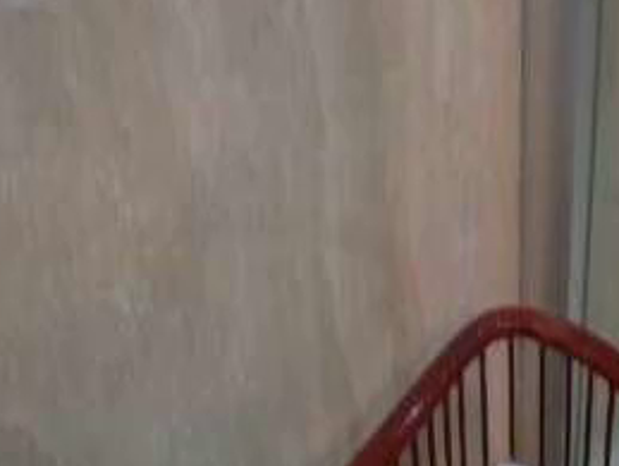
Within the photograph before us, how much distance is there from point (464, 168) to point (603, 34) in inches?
4.20

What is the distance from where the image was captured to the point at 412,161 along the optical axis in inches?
16.98

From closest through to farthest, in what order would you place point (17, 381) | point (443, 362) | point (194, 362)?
point (17, 381) < point (194, 362) < point (443, 362)

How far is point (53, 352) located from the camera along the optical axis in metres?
0.317

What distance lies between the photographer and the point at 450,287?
0.481 meters

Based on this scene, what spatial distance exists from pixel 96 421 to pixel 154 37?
0.117 meters

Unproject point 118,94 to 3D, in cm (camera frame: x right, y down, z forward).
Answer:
(-6.8, -3.7, 31.2)

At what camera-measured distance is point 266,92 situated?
1.171 feet

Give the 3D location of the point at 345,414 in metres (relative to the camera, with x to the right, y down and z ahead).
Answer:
(0.021, 0.076, 0.438)

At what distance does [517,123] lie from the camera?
1.615 feet

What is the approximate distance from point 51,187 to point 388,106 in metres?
0.173

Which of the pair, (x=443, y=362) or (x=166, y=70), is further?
(x=443, y=362)

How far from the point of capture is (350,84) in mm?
389

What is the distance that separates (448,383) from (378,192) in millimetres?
86

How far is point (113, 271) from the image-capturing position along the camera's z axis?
32.7cm

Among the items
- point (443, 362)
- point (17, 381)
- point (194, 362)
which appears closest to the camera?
point (17, 381)

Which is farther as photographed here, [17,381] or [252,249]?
[252,249]

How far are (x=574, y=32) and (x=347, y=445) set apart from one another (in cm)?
22.9

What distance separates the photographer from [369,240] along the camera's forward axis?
422mm

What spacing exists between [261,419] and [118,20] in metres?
0.161

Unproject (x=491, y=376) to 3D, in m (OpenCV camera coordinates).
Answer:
(0.112, 0.067, 0.472)

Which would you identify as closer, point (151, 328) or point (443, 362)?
point (151, 328)

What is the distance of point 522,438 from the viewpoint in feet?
1.671
